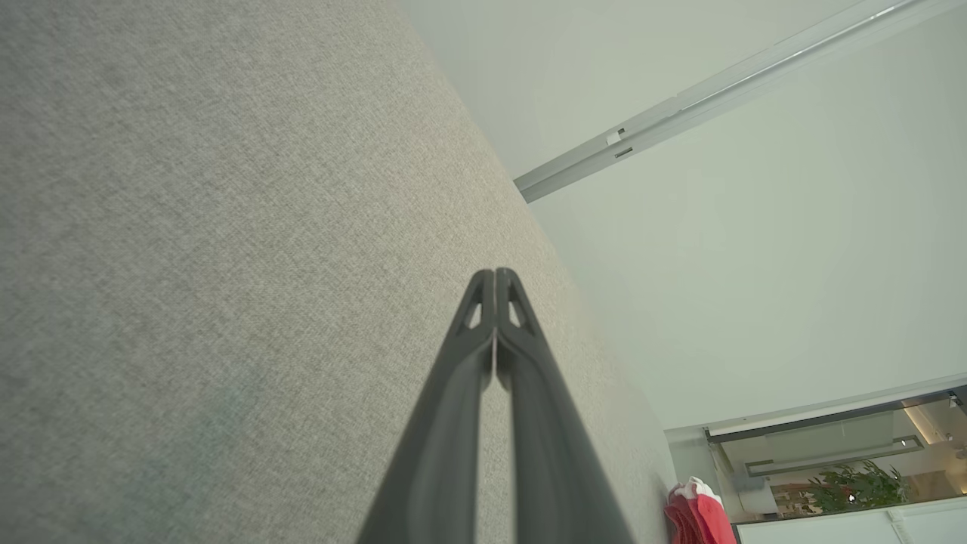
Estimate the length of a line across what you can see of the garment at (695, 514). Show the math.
Physical size ≈ 6.7 cm
Edge pixels: (670, 520), (723, 508)
Size in pixels = √((723 − 670)² + (520 − 508)²) = 54 px
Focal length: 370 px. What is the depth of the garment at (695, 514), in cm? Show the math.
Distance = focal length × physical size ÷ size in pixels = 370 × 6.7 ÷ 54 = 45.9 cm
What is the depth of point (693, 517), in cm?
43.4
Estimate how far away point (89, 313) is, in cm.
10.6
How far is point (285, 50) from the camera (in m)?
0.203
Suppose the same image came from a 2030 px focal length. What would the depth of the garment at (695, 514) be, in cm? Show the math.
Distance = focal length × physical size ÷ size in pixels = 2030 × 6.7 ÷ 54 = 251.9 cm
